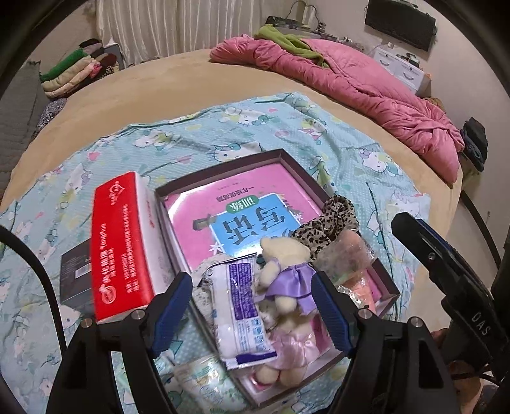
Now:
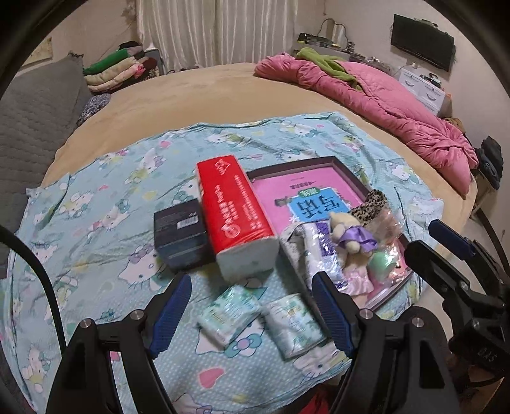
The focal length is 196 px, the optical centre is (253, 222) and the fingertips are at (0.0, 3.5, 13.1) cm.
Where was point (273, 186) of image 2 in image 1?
[193, 201]
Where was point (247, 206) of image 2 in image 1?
[126, 256]
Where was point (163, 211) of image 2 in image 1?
[69, 252]
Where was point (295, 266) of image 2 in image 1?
[207, 324]
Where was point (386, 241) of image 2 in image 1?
[348, 277]
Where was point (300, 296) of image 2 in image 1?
[217, 358]
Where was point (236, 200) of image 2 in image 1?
[119, 246]
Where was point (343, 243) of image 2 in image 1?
[272, 297]
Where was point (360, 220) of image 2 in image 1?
[310, 244]
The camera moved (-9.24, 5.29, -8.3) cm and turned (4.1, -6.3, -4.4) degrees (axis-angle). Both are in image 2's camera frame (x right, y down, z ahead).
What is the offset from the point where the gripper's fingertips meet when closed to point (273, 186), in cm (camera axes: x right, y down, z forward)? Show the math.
In image 1: (193, 201)
Lens distortion: small
Without the rotation = (193, 201) rotated by (-4.1, 6.3, 4.4) degrees = (217, 212)
Disparity in x = 217 - 273 = -56 px
Pixels from centre = 217 - 253 = -36 px
Depth = (focal length × move right - pixels from centre × move ahead) / disparity = (196 × (-9.24) - (-36) × (-8.3)) / (-56) = (-1811.04 - 298.8) / (-56) = -2109.84 / (-56) = 37.7 cm
Right of the camera = (x - centre x) × depth / focal length = (273 - 253) × 37.7 / 196 = 3.8 cm
Down from the camera = (y - centre y) × depth / focal length = (186 - 222) × 37.7 / 196 = -6.9 cm
Offset = (right, down, depth) - fingertips = (3.8, -6.9, 37.7) - (0.0, 3.5, 13.1) = (3.8, -10.4, 24.6) cm
Between the fingers? no
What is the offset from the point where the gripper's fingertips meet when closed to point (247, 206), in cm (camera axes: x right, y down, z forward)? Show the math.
In image 1: (126, 256)
Lens distortion: too large to triangulate
Estimated depth ≈ 24.2 cm
Right of the camera = (x - centre x) × depth / focal length = (247 - 253) × 24.2 / 196 = -0.7 cm
Down from the camera = (y - centre y) × depth / focal length = (206 - 222) × 24.2 / 196 = -2.0 cm
Offset = (right, down, depth) - fingertips = (-0.7, -2.0, 24.2) - (0.0, 3.5, 13.1) = (-0.7, -5.5, 11.1) cm
Between the fingers? no
